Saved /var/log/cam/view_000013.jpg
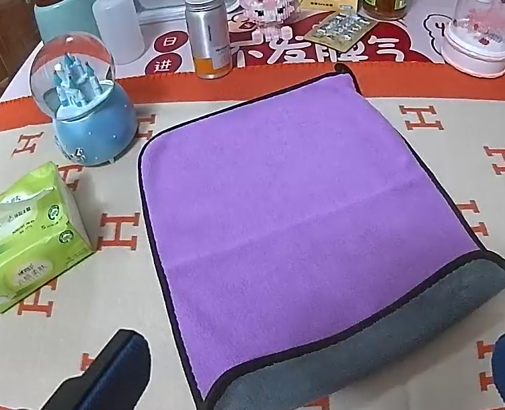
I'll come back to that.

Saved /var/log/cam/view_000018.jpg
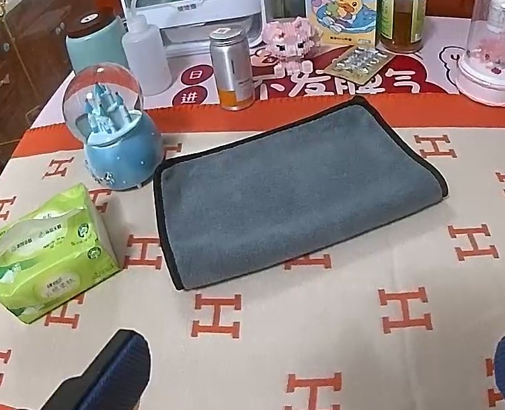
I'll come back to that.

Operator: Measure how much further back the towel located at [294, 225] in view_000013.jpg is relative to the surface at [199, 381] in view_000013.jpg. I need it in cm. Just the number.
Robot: 7.7
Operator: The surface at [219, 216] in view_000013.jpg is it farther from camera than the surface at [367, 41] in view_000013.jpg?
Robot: no
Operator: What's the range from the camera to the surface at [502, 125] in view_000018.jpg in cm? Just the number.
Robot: 49.2
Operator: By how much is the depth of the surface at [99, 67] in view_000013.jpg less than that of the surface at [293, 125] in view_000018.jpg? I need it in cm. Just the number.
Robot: 10.5
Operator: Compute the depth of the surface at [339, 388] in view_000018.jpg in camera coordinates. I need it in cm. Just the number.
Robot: 31.6
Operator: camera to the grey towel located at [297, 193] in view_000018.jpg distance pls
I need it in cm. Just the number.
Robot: 44.8
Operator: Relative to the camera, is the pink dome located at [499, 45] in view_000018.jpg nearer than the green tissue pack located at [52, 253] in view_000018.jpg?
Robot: no
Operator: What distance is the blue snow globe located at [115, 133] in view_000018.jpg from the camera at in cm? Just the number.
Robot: 46.7
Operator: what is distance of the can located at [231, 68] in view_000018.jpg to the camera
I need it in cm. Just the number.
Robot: 53.8
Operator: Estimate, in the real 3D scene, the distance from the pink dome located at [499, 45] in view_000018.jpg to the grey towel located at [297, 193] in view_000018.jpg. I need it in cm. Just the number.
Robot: 36.0
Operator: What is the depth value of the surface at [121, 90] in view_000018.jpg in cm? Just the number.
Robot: 45.6
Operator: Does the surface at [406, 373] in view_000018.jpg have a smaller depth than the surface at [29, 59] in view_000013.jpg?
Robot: yes
